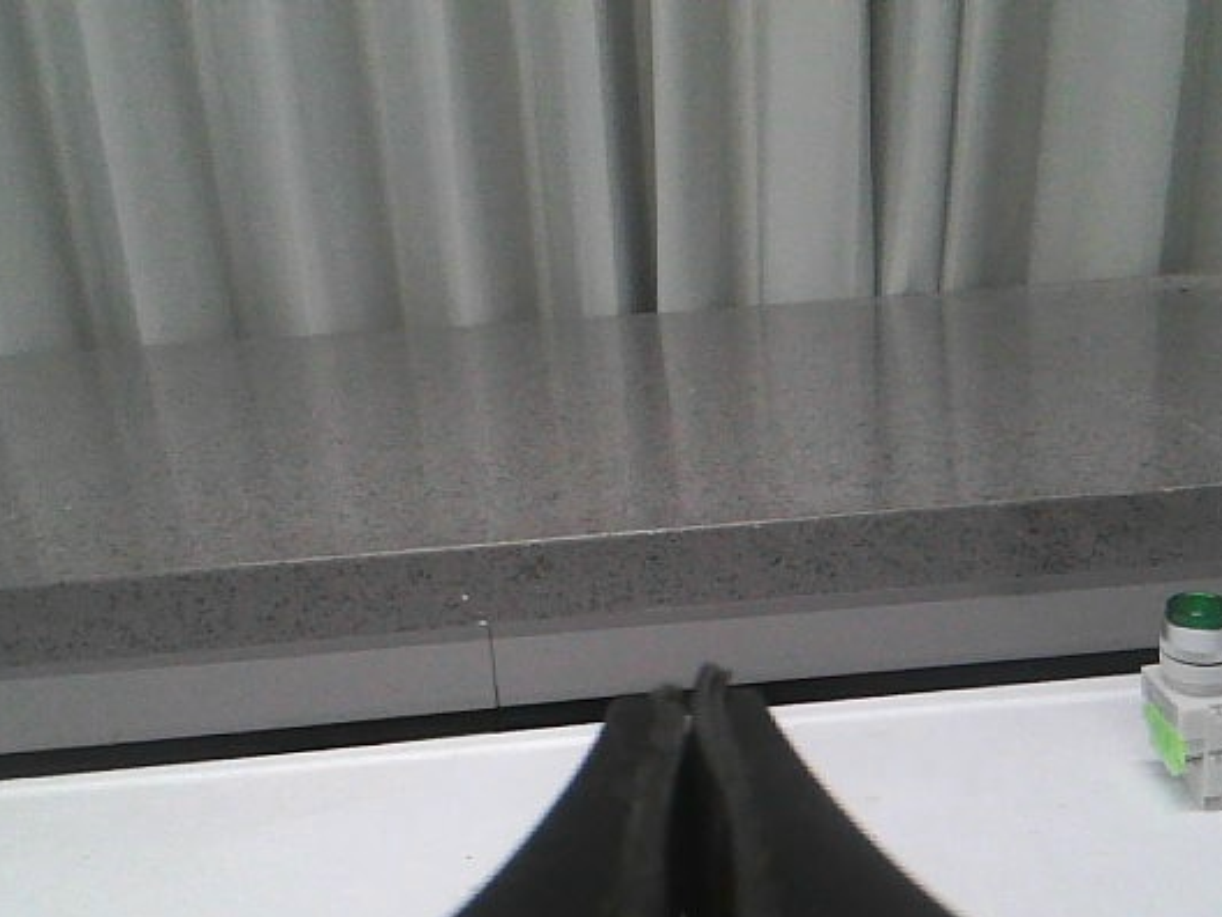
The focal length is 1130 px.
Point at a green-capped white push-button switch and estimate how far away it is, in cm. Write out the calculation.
Position in the image: (1197, 725)
Opposite edges: (1185, 591), (1216, 806)
Size in pixels = √((1216 − 1185)² + (806 − 591)²) = 217 px
Real size ≈ 8.6 cm
Distance = focal length × real size / size in pixels = 1130 × 8.6 / 217 = 44.8 cm
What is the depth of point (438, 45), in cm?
103.8
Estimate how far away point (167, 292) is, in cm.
109.8
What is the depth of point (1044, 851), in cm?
43.2
